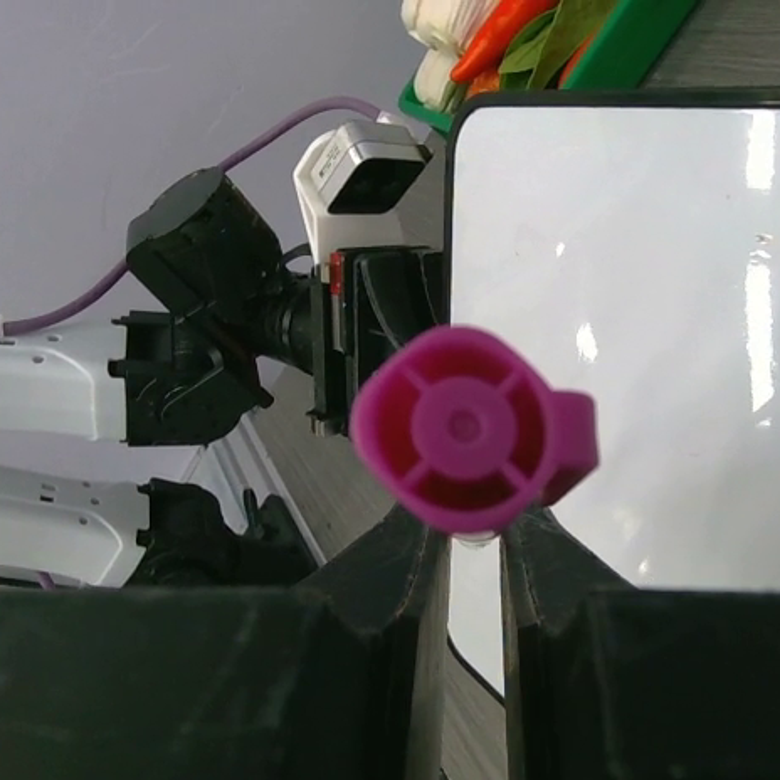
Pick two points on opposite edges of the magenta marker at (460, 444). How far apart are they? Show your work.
True size ≈ 2.0 cm
Opposite edges: (402, 503), (534, 371)
Size in pixels = √((534 − 402)² + (503 − 371)²) = 187 px
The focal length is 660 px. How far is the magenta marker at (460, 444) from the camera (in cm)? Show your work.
Distance = focal length × true size ÷ size in pixels = 660 × 2.0 ÷ 187 = 7.1 cm
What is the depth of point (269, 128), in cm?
68.8
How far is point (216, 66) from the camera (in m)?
0.64
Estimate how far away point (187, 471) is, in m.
0.80
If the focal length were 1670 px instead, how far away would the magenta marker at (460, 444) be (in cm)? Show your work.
Distance = focal length × true size ÷ size in pixels = 1670 × 2.0 ÷ 187 = 17.9 cm
